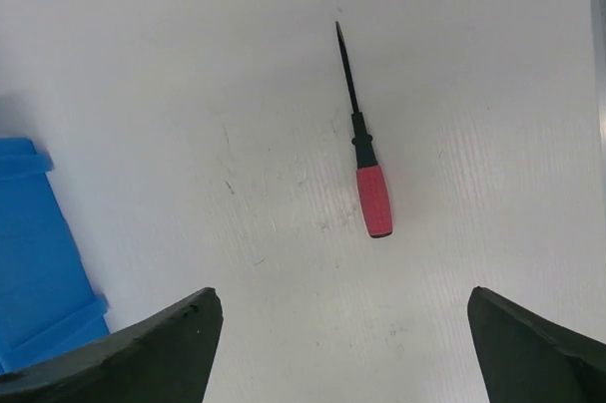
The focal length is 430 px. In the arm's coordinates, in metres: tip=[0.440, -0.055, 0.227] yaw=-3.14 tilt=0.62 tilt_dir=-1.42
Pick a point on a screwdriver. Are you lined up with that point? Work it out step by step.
Screwdriver: pixel (370, 174)
Going straight down, the gripper lands at: (373, 201)
Gap right in the image ≈ -0.002 m
Gap up in the image ≈ 0.020 m
Image right, in the arm's axes = (cos(yaw), sin(yaw)) = (cos(-3.14), sin(-3.14)) = (-1.000, -0.002)
Image up, in the arm's axes = (-sin(yaw), cos(yaw)) = (0.002, -1.000)
Move = gap right × image right + gap up × image up = -0.002 × (-1.000, -0.002) + 0.020 × (0.002, -1.000) = (0.002, -0.020) m
New position = tip + move = (0.440, -0.055) + (0.002, -0.020) = (0.442, -0.075) m
Distance to move = √(0.002² + (-0.020)²) = 0.02010 m
Lined up (within 0.02 m)? 0.02010 ≥ 0.02, so no
